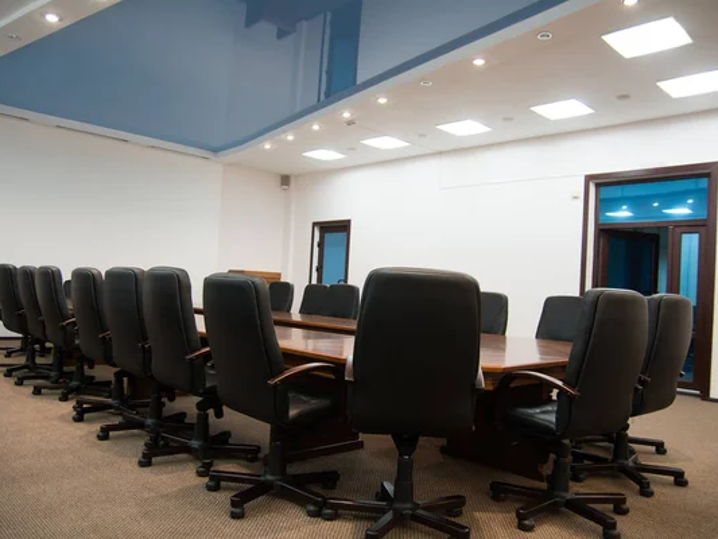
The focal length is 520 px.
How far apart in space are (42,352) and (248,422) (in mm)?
3620

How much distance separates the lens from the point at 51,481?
2436 millimetres

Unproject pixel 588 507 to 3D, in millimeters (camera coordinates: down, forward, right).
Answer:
(1037, 2269, 999)

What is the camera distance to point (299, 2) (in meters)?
6.83

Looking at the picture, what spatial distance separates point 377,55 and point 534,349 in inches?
158

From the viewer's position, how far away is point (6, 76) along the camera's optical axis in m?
6.50

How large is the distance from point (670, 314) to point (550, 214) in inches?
172

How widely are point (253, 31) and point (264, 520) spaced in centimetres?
639

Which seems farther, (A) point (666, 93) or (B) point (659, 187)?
(B) point (659, 187)

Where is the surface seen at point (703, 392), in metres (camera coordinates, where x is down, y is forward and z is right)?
(1.31, 5.55, 3.67)

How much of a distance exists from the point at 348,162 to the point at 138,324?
21.7 ft

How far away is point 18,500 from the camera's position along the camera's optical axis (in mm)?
2207

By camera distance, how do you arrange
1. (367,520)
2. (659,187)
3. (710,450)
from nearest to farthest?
(367,520) → (710,450) → (659,187)

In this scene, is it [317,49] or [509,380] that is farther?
[317,49]

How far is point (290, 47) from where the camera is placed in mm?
7249

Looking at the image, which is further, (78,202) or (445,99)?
(78,202)

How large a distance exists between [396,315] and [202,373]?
123cm

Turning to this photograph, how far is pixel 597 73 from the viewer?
16.0ft

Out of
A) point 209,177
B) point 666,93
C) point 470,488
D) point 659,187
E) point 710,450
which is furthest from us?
point 209,177

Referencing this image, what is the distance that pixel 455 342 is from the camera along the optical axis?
1.88 m

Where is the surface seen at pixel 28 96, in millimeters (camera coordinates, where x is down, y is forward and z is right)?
(-2312, 6878, -4409)

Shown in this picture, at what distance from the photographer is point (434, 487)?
2672 mm

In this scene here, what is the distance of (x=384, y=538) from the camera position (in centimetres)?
210
